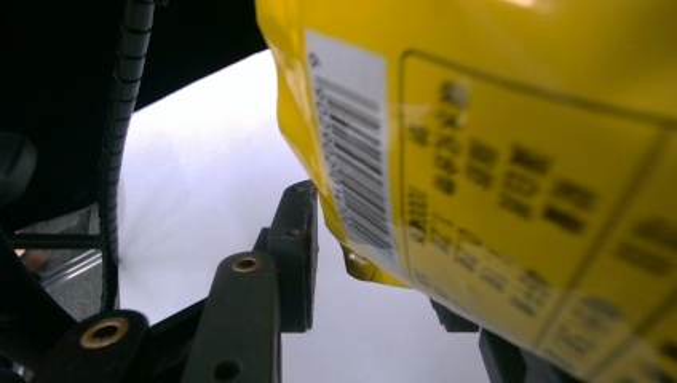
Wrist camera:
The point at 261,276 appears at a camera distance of 3 inches.
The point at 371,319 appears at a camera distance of 7 inches.
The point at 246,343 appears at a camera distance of 2 inches.
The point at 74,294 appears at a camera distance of 43 inches.
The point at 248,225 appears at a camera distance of 10 inches.
